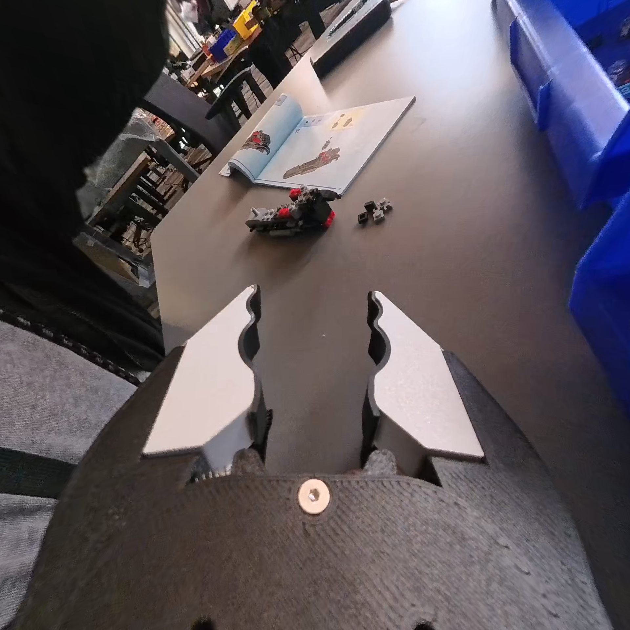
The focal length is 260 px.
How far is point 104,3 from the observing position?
0.682 feet

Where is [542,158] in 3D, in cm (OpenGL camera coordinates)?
(13.9, 9.5, -16.2)

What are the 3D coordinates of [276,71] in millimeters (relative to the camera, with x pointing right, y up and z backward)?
(-305, 1923, -2089)

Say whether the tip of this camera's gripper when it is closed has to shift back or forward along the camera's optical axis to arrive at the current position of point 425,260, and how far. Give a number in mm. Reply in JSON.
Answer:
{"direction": "forward", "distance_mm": 22}

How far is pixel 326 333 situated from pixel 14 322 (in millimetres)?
252

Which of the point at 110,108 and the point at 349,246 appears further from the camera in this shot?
the point at 110,108

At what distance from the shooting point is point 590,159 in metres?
0.096

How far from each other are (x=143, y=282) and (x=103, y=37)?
6.931ft

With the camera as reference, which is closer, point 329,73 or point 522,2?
point 522,2

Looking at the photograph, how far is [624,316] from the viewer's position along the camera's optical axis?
72 millimetres

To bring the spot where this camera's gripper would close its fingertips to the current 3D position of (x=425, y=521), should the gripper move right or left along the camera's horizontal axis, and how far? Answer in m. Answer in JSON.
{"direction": "right", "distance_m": 0.021}

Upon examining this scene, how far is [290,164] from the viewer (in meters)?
0.350

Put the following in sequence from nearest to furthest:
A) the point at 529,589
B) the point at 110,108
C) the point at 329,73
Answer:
the point at 529,589, the point at 110,108, the point at 329,73

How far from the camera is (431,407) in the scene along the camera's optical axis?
7.3cm

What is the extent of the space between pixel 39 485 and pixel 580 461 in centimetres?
28.0

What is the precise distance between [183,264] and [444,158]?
365 mm

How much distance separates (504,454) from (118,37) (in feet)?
1.250

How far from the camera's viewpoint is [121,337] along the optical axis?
0.289 metres

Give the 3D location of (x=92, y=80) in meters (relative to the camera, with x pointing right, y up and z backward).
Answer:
(-0.205, 0.217, -0.244)

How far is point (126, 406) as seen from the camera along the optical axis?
7.1cm

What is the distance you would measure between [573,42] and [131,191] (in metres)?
2.602

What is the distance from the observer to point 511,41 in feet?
0.531

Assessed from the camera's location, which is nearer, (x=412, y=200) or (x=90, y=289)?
(x=412, y=200)

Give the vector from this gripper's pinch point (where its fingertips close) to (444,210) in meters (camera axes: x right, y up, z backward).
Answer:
(0.092, 0.058, -0.031)

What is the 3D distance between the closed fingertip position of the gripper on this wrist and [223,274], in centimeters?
20.2

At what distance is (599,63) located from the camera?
16.3cm

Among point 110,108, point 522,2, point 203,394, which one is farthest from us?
point 110,108
